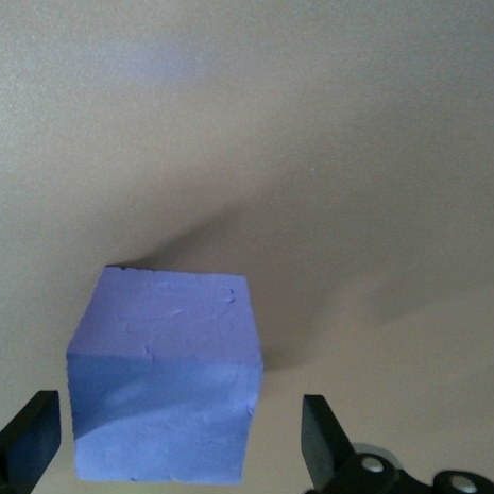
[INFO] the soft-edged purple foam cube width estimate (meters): 0.060
